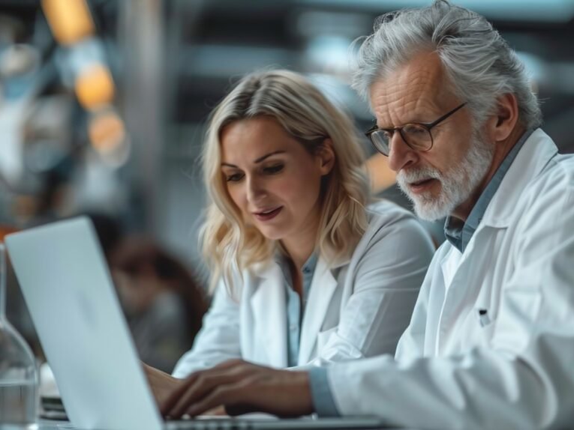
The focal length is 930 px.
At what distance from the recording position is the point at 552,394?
1.21 m

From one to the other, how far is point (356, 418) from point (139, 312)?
12.1ft

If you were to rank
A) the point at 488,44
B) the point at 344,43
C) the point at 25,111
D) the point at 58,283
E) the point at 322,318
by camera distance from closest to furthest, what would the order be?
the point at 58,283 < the point at 488,44 < the point at 322,318 < the point at 25,111 < the point at 344,43

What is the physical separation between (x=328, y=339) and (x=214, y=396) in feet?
2.74

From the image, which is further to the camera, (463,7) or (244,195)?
(244,195)

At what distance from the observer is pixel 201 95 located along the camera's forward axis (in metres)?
11.2

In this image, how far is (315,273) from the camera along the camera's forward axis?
2144mm

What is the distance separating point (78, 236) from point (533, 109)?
99cm

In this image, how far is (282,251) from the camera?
7.54 feet

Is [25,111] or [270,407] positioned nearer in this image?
[270,407]

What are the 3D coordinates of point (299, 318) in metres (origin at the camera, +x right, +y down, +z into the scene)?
(0.03, 0.24, 2.20)

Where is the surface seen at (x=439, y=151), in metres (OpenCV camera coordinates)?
(0.28, -0.12, 1.72)

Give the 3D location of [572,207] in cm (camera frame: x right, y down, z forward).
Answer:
(43, -1, 138)

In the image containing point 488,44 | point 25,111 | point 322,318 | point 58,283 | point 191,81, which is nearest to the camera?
point 58,283

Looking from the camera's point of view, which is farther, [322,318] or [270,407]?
[322,318]

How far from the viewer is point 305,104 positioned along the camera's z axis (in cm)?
215

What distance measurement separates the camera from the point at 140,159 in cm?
844

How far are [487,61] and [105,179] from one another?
8.59 m

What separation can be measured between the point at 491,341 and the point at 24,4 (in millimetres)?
4320

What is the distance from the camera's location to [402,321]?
6.53 feet

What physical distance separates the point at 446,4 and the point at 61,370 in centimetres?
100

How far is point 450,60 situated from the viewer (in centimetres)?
171

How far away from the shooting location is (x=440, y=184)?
173 centimetres
